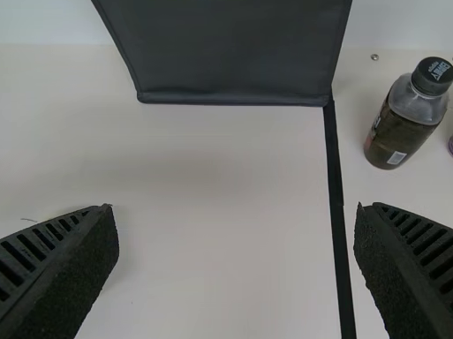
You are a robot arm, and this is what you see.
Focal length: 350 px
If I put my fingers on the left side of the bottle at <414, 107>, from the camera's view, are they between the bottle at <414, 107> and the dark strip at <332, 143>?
Yes

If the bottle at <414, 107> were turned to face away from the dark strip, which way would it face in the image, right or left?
Right

